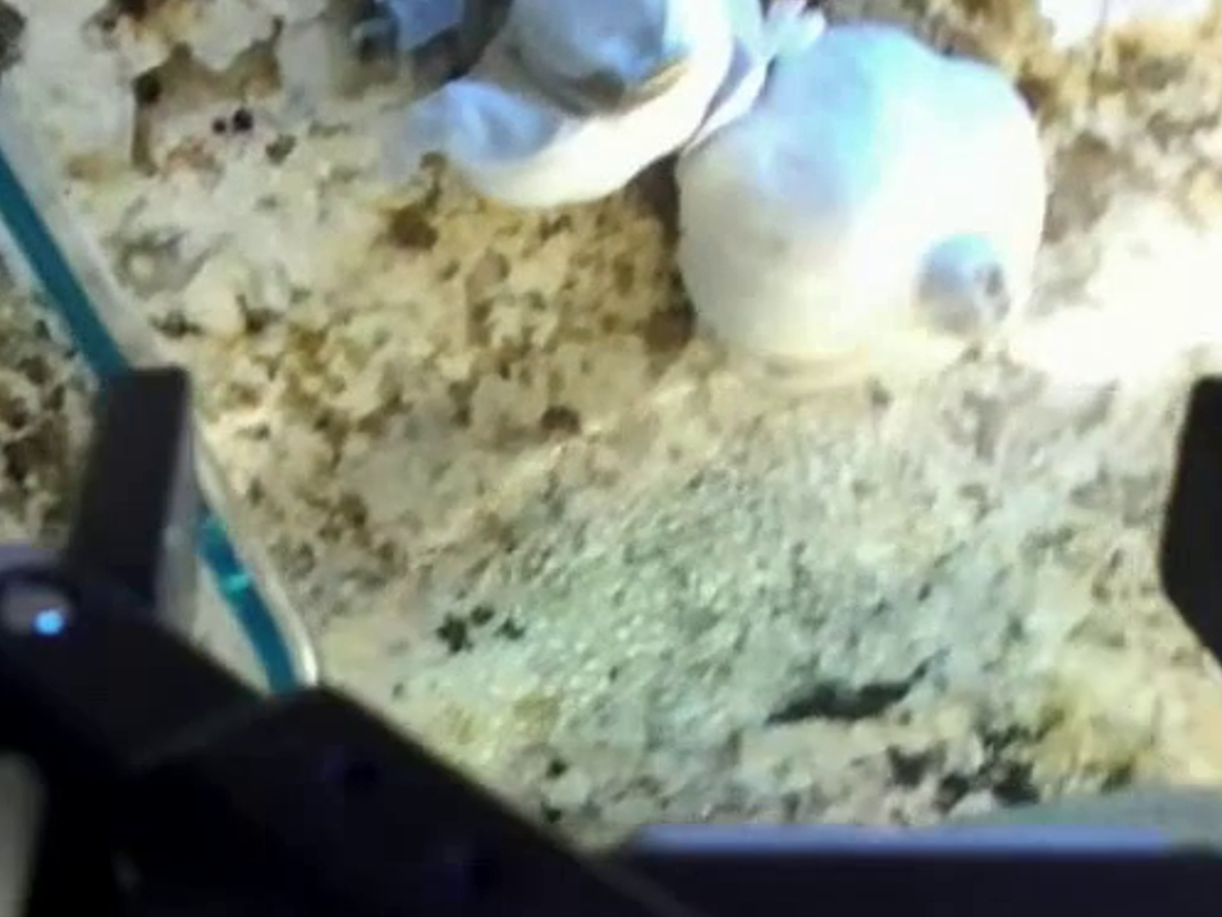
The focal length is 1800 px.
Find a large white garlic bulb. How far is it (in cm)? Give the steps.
Pixel: (623, 55)
Edges: (512, 0), (711, 119)
Size in the image = √((711 − 512)² + (119 − 0)²) = 232 px
Physical size ≈ 3.7 cm
Distance = focal length × physical size ÷ size in the image = 1800 × 3.7 ÷ 232 = 28.7 cm
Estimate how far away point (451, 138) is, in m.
0.29
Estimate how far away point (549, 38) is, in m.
0.28
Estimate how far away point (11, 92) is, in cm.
30.8
